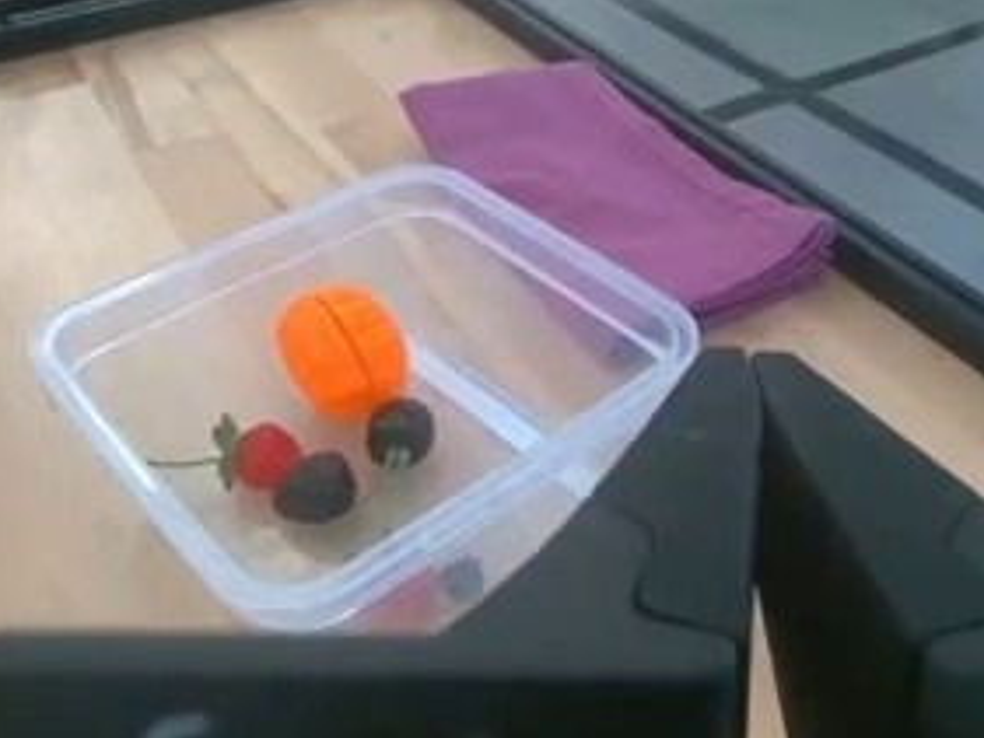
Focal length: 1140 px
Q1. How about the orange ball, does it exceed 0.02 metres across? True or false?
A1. true

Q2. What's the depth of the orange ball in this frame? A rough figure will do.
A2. 0.41 metres

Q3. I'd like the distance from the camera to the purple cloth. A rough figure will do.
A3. 0.60 metres

